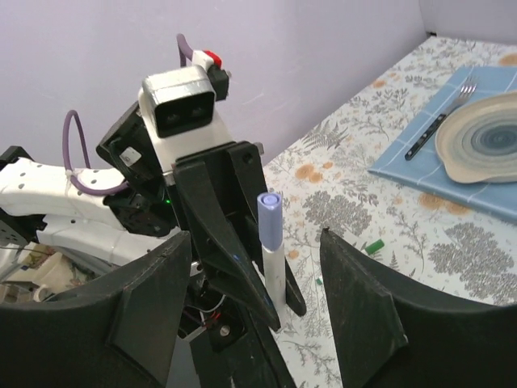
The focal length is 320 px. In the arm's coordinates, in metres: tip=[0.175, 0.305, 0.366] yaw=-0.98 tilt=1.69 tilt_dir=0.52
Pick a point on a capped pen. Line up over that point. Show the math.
Capped pen: pixel (271, 242)
Where the gripper would land: below the image
Offset right in the image ≈ 0.000 m
Offset up in the image ≈ 0.009 m
Image right, in the arm's axes = (cos(yaw), sin(yaw)) = (cos(-0.98), sin(-0.98)) = (0.557, -0.830)
Image up, in the arm's axes = (-sin(yaw), cos(yaw)) = (0.830, 0.557)
Move = offset right · image right + offset up · image up = 0.000 · (0.557, -0.830) + 0.009 · (0.830, 0.557) = (0.007, 0.005) m
New position = tip + move = (0.175, 0.305) + (0.007, 0.005) = (0.182, 0.310) m
Length of the move = √(0.007² + 0.005²) = 0.009 m
Lined up before the move (within 0.02 m)? 0.009 < 0.02, so yes
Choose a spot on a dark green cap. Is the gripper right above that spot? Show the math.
Dark green cap: pixel (373, 246)
Where the gripper would land: below the image
Offset right in the image ≈ 0.017 m
Offset up in the image ≈ 0.222 m
Image right, in the arm's axes = (cos(yaw), sin(yaw)) = (cos(-0.98), sin(-0.98)) = (0.557, -0.830)
Image up, in the arm's axes = (-sin(yaw), cos(yaw)) = (0.830, 0.557)
Move = offset right · image right + offset up · image up = 0.017 · (0.557, -0.830) + 0.222 · (0.830, 0.557) = (0.194, 0.110) m
New position = tip + move = (0.175, 0.305) + (0.194, 0.110) = (0.369, 0.415) m
Length of the move = √(0.194² + 0.110²) = 0.223 m
Lined up (within 0.02 m)? 0.223 ≥ 0.02, so no
